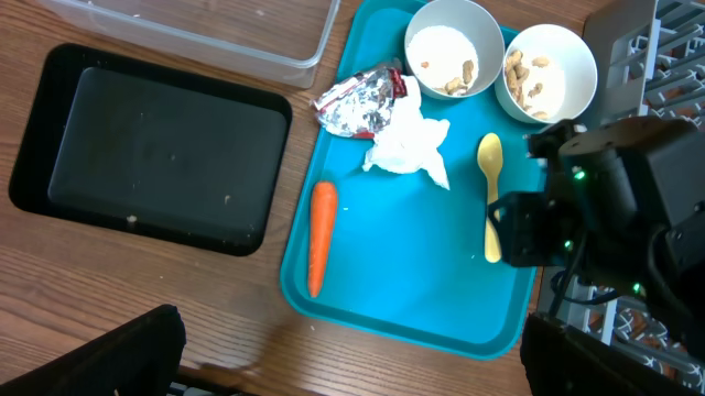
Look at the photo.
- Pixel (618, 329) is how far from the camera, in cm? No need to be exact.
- 41 cm
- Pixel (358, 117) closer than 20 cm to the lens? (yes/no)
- no
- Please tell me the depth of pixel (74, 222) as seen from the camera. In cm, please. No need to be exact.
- 41 cm
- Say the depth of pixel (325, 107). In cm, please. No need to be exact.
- 40 cm
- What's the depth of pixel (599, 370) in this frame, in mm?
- 67 mm
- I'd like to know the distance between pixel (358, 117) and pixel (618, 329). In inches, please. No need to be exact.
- 15 in
